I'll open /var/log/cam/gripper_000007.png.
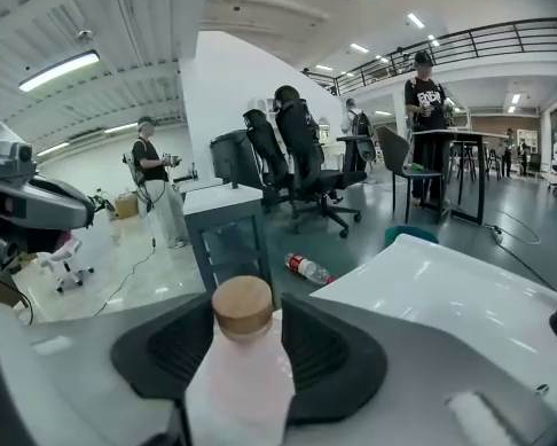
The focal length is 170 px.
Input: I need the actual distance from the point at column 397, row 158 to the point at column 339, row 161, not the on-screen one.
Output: About 3.3 meters.
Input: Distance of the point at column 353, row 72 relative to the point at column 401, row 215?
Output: About 6.4 meters.
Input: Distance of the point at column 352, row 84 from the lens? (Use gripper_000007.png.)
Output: About 5.0 meters.
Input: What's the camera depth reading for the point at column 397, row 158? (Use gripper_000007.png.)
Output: About 1.2 meters.
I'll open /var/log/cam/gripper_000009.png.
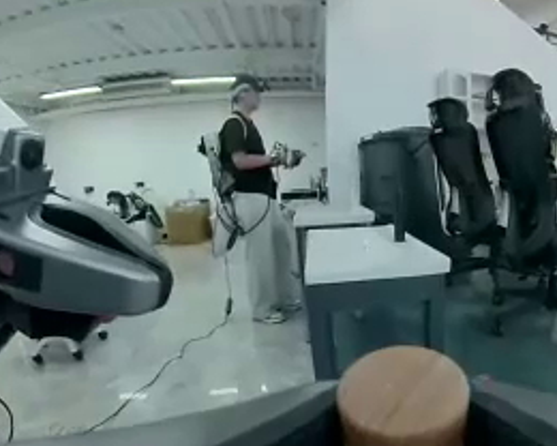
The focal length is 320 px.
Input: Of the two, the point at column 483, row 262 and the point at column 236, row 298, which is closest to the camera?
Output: The point at column 483, row 262.
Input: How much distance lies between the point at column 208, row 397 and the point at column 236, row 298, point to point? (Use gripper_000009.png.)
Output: About 1.3 meters.
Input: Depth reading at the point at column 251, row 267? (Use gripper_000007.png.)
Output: About 1.2 meters.
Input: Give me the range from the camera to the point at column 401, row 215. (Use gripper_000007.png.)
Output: About 1.6 meters.
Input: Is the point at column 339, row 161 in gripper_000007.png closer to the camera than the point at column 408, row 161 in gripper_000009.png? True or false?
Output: False.
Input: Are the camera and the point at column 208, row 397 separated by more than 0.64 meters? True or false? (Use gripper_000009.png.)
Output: True.
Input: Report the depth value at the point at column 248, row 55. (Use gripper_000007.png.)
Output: About 2.4 meters.
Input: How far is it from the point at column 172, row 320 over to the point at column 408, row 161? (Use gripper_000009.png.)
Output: About 2.1 meters.
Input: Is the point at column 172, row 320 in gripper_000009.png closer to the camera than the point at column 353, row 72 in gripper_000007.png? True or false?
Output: True.
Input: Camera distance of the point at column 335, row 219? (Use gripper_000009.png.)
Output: About 1.8 meters.
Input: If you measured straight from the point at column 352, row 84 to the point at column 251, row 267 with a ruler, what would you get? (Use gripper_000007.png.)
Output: About 7.1 meters.
